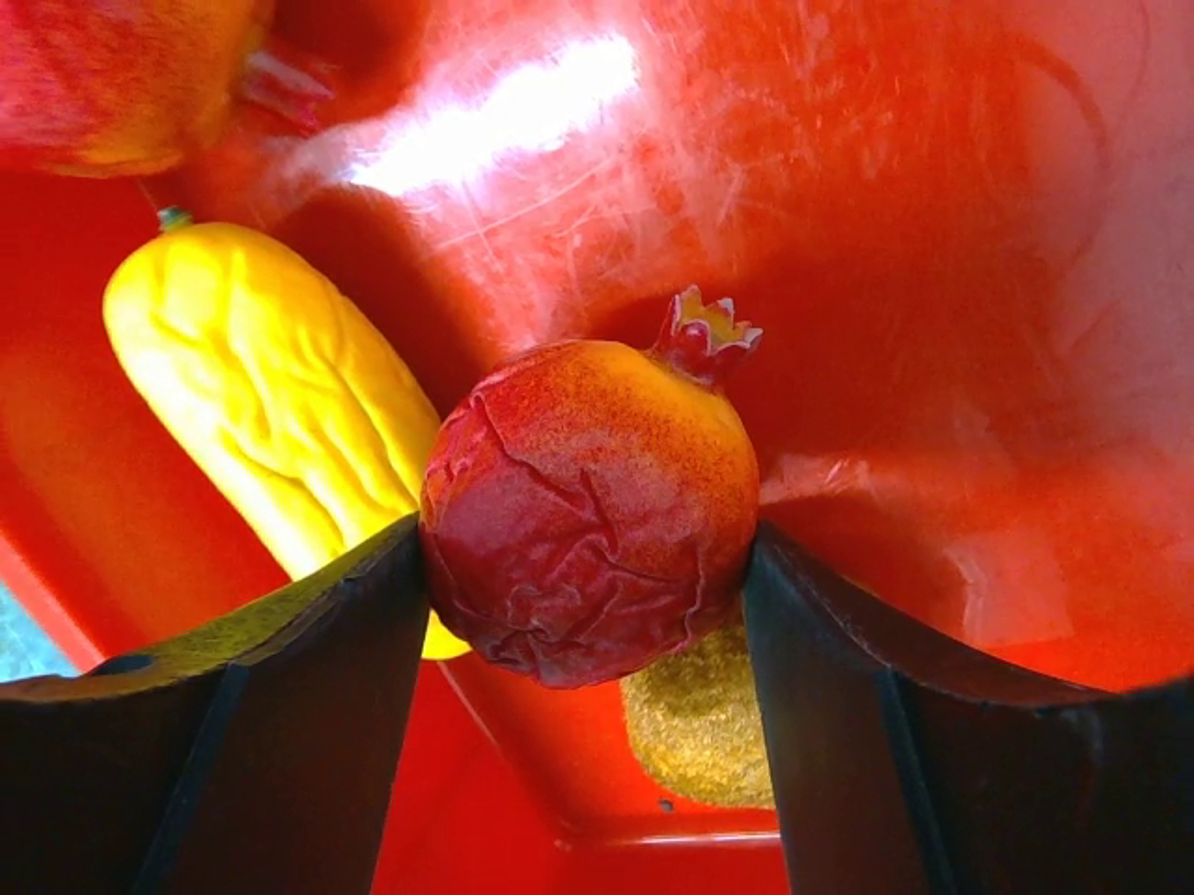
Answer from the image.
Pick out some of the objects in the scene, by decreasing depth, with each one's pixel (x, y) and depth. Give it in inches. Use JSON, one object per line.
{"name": "yellow wrinkled fruit", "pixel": [282, 392], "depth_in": 6.0}
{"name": "red plastic tray", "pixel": [959, 237], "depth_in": 5.5}

